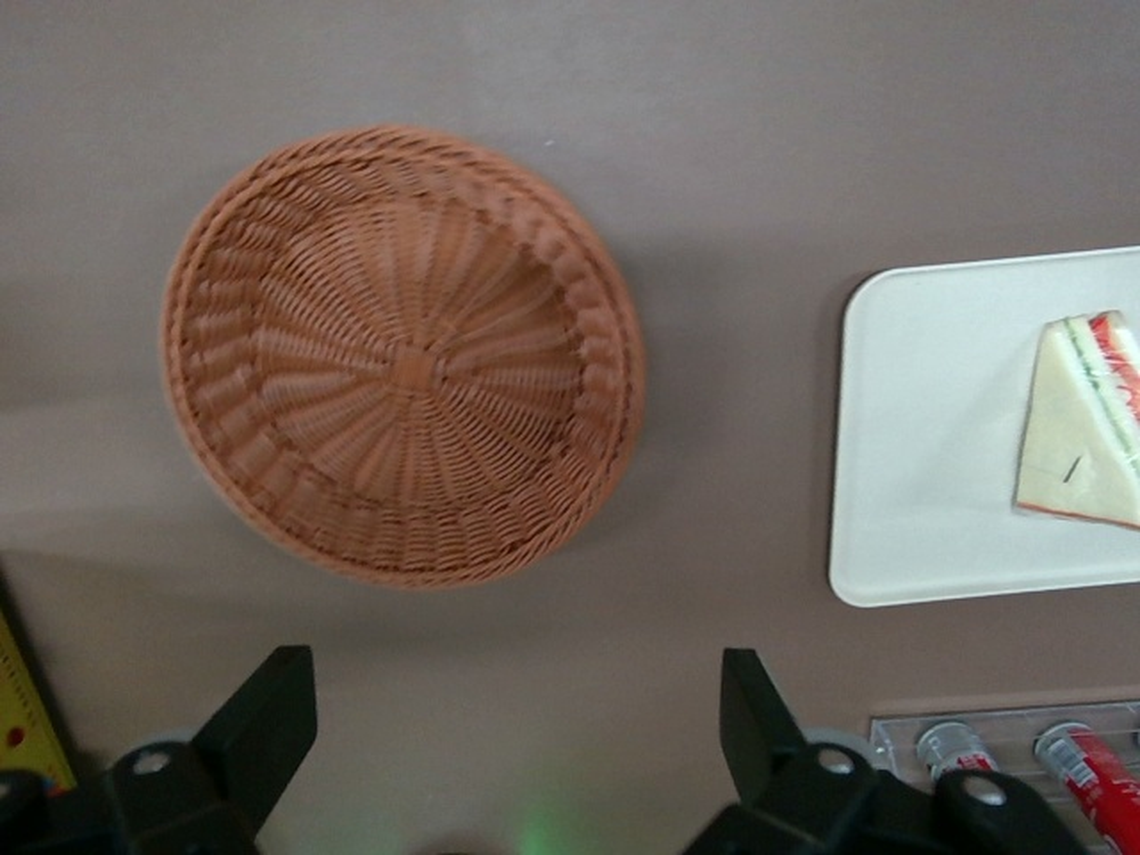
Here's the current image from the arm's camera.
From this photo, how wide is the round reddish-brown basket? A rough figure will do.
29 centimetres

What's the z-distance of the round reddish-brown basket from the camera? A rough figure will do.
46 centimetres

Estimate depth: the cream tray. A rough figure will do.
51 centimetres

